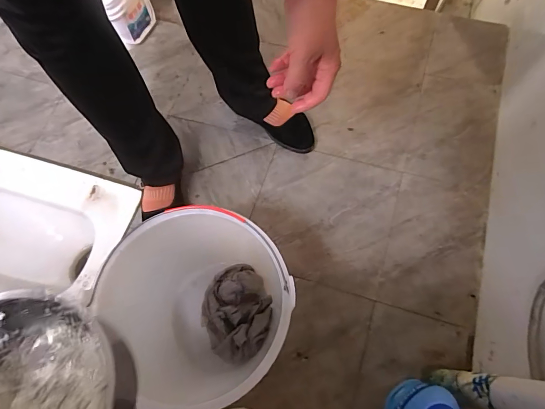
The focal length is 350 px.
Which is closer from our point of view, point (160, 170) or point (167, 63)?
point (160, 170)

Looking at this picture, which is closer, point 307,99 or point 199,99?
point 307,99

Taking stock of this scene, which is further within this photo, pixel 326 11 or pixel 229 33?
pixel 229 33

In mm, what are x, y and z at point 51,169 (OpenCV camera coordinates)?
(-552, -88, 895)

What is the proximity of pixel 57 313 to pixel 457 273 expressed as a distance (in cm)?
68.9

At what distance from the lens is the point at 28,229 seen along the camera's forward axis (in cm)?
95.8

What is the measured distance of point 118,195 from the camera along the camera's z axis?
2.801 ft

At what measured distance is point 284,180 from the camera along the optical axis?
32.23 inches

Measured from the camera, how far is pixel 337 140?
0.842 meters

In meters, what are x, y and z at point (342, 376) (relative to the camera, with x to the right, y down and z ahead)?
(0.130, 0.319, 0.638)

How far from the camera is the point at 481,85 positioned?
34.71 inches

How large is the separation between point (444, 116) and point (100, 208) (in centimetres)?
87.4

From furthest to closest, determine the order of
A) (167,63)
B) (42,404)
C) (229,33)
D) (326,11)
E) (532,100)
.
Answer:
(167,63)
(532,100)
(229,33)
(326,11)
(42,404)

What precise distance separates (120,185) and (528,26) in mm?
1191

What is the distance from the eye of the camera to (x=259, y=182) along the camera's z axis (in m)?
0.817

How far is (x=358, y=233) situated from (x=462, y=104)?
1.478 ft

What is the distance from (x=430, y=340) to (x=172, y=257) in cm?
53.7

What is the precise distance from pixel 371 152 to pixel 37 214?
90.5 cm

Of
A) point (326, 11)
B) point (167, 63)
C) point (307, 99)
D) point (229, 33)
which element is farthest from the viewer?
point (167, 63)

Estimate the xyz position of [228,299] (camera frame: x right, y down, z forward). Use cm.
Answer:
(-8.4, 18.2, 66.6)

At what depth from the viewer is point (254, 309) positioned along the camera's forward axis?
0.668 metres

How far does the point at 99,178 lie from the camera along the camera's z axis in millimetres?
864

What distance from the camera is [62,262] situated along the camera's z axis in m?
0.933
